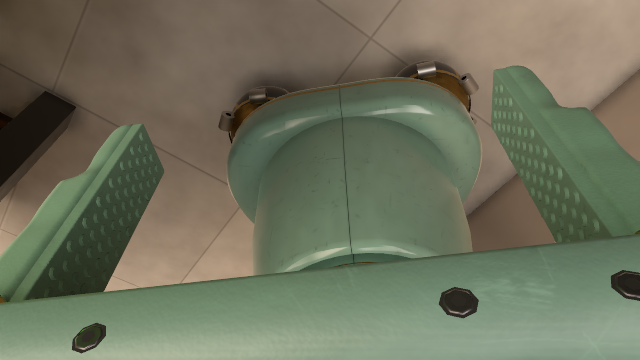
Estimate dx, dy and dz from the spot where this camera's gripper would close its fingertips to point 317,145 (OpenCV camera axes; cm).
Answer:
(-0.3, -3.5, 57.1)

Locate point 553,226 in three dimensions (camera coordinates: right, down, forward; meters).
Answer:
(0.054, 0.011, 0.107)

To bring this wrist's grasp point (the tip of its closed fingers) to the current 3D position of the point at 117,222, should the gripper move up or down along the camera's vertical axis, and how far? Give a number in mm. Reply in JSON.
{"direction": "down", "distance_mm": 30}

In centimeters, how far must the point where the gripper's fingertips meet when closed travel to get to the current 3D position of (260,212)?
58.5

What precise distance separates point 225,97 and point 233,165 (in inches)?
10.34

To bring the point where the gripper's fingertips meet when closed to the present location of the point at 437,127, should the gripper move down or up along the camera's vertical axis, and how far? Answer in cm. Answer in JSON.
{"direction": "up", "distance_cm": 6.9}

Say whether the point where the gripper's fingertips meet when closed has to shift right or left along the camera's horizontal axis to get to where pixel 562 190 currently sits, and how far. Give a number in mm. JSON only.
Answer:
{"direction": "right", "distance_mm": 52}

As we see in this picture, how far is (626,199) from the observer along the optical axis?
0.085 metres

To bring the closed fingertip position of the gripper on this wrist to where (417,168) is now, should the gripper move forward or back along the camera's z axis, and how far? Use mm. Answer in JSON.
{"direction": "forward", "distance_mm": 528}

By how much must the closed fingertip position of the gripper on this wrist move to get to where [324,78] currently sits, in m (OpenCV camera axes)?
(0.011, -0.201, 0.851)

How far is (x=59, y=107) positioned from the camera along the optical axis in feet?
3.339

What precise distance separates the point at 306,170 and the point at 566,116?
22.82 inches

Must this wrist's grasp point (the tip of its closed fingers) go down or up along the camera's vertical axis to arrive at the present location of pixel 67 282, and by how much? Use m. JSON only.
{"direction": "down", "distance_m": 0.041}

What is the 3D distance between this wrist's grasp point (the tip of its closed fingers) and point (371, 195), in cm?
47.1

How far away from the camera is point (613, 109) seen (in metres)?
0.985

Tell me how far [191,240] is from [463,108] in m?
0.827

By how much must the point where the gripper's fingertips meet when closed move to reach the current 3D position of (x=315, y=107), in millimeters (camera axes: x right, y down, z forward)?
(-6, -103, 624)

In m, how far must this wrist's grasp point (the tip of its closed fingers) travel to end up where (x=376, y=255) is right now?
0.454

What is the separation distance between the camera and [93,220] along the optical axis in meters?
0.119

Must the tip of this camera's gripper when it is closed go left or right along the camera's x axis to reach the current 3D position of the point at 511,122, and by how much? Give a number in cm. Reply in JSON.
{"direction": "right", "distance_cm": 5.4}
